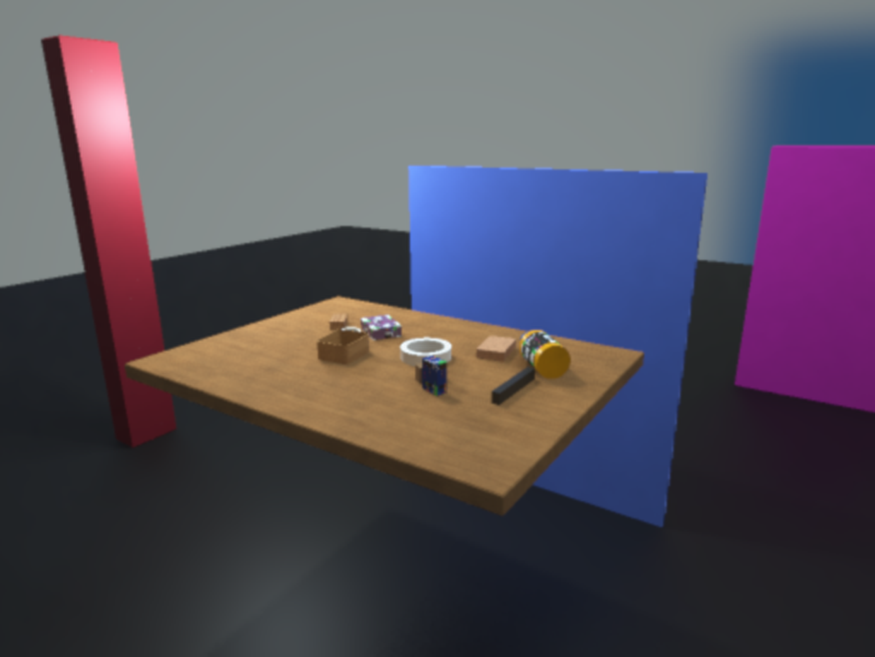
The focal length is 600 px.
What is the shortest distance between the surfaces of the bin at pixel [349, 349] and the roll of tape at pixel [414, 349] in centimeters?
7

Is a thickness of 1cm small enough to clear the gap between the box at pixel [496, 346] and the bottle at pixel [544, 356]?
yes

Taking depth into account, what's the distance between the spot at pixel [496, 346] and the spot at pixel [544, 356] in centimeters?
15

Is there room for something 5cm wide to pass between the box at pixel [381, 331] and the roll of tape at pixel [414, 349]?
yes

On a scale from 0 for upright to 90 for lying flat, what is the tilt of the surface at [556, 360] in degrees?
0

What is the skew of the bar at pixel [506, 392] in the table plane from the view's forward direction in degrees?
34

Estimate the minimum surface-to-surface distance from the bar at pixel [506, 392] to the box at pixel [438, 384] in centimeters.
8

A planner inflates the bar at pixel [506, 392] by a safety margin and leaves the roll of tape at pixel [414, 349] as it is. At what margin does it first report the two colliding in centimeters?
16

